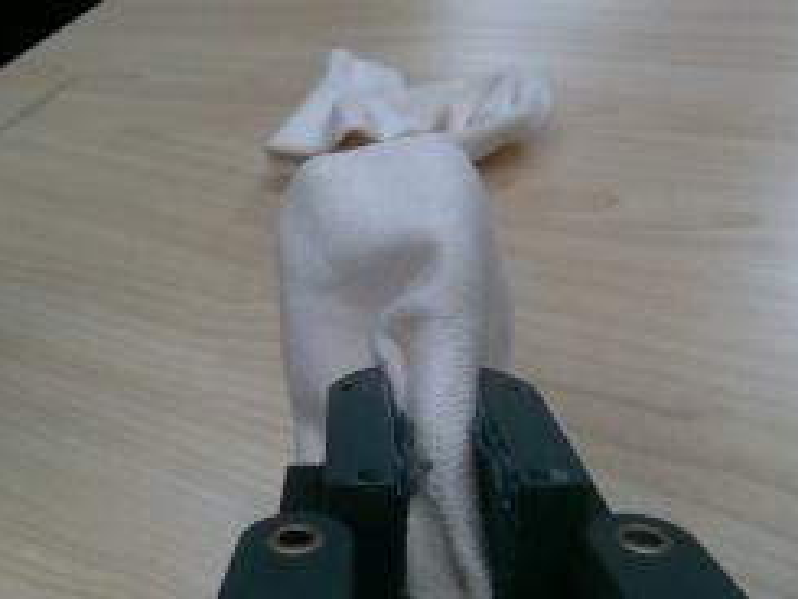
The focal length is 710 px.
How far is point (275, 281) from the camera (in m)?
0.272
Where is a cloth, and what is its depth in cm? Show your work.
Position in the image: (359, 105)
Edges: (301, 104), (548, 104)
Span in pixels = 548 - 301 = 247 px
Physical span ≈ 10.7 cm
Distance = focal length * physical span / span in pixels = 710 * 10.7 / 247 = 30.8 cm
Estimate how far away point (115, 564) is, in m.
0.201
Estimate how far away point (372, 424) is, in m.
0.085
